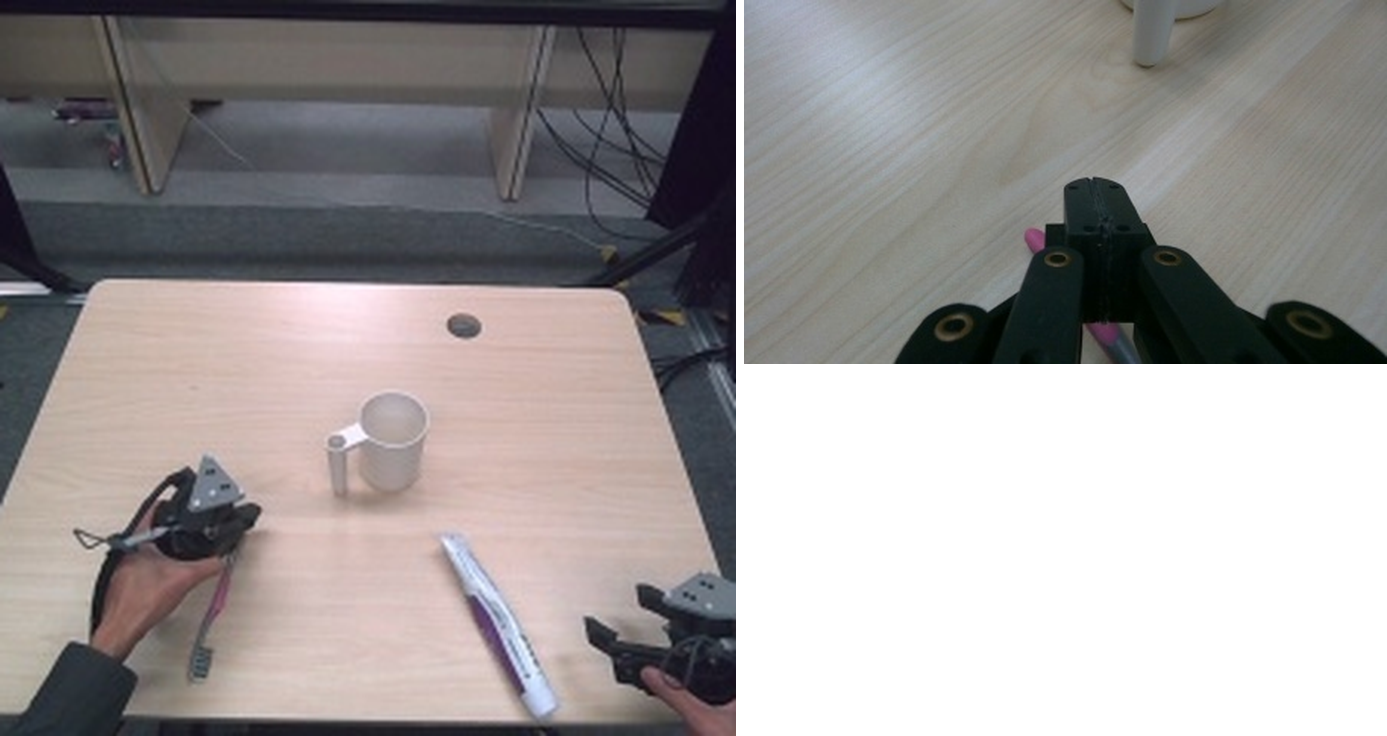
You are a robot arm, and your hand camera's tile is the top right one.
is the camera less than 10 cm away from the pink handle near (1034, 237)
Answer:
No
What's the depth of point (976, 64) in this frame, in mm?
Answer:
185 mm
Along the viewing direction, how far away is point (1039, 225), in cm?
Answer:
13.5 cm
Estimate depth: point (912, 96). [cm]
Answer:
17.7 cm
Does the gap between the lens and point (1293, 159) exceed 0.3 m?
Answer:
No
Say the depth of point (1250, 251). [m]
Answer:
0.123 m
